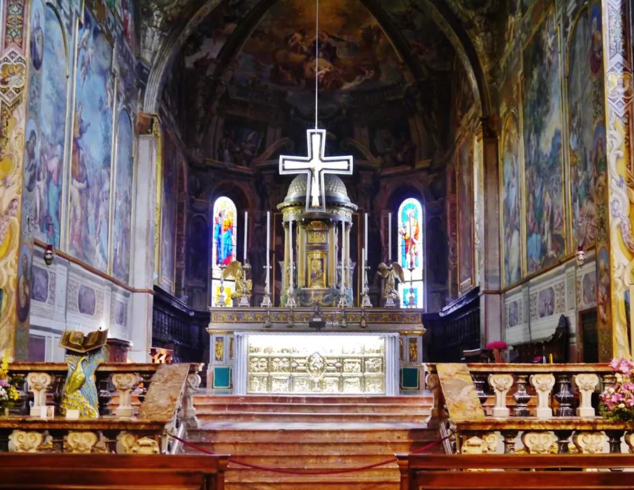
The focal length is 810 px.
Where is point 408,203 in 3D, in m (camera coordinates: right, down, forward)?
(3.10, -1.40, 27.12)

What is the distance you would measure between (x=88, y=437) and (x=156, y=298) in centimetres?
1192

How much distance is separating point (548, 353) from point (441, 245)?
1164 cm

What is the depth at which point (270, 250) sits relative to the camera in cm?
2661

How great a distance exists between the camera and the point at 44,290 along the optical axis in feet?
42.5

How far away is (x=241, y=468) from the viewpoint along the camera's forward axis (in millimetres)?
10078

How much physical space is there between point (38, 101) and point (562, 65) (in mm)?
9093

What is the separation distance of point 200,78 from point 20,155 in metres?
14.5

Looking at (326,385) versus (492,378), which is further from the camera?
(326,385)

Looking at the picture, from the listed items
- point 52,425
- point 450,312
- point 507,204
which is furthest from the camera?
point 450,312

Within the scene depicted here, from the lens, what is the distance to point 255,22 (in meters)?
24.7

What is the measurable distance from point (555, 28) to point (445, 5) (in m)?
5.90

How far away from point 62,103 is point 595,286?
9.38 meters

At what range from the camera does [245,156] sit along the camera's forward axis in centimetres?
2714

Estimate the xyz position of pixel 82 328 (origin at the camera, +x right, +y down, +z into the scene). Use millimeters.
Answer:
(-4405, 1560, 15141)

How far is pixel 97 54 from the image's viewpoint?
16.2 meters

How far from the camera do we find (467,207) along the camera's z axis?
22562mm

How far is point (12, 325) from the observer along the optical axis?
35.7ft

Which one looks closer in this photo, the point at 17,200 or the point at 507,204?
the point at 17,200

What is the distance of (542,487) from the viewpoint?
6.70 m

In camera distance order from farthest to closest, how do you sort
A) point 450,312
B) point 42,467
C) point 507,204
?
point 450,312 > point 507,204 > point 42,467

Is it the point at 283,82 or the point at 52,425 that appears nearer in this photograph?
the point at 52,425

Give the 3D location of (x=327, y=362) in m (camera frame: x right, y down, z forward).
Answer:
(0.21, 2.33, 15.94)
